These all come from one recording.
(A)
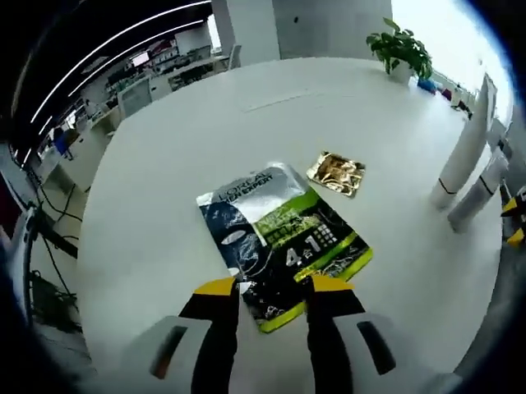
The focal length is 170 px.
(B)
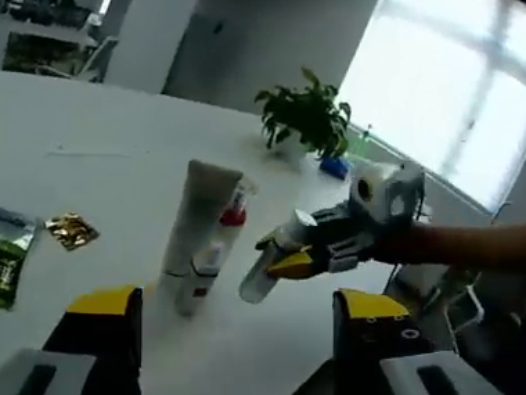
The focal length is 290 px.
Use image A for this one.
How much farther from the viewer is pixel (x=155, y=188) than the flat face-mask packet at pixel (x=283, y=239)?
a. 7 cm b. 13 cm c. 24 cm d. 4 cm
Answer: a. 7 cm
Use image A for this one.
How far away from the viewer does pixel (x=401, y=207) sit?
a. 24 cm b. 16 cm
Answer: b. 16 cm
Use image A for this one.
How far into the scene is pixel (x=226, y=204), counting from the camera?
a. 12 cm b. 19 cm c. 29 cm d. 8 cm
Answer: b. 19 cm
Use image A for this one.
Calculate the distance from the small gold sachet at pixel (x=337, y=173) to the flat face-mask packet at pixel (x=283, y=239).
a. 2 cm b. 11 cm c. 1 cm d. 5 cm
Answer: b. 11 cm
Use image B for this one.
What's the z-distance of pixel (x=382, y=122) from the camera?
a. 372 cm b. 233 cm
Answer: b. 233 cm
